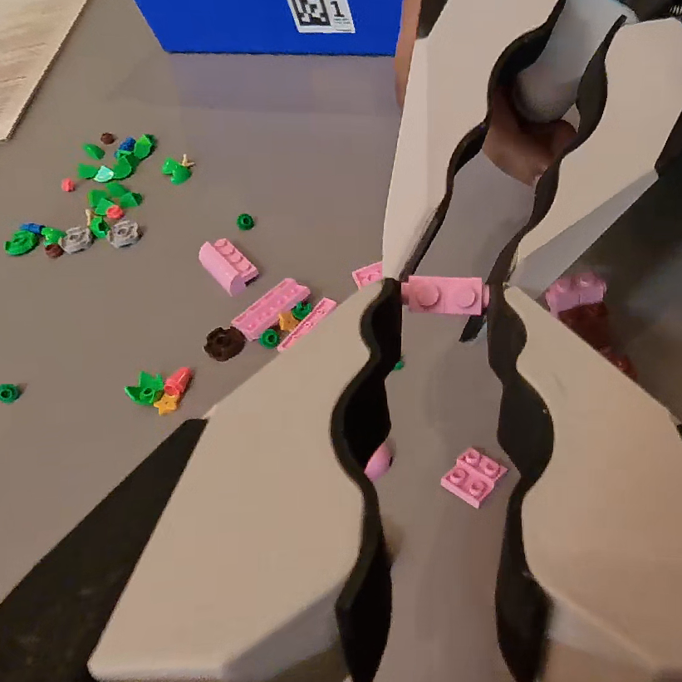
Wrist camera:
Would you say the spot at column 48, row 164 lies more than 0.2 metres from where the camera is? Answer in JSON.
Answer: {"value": true}
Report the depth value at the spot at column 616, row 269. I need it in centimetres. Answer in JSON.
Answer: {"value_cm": 26.7}
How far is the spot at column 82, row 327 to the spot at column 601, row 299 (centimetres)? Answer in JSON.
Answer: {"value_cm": 23.3}
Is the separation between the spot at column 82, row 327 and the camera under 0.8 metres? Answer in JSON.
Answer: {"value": true}
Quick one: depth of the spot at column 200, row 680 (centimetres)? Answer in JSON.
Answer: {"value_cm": 6.5}
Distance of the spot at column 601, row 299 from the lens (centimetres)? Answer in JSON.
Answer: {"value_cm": 21.1}
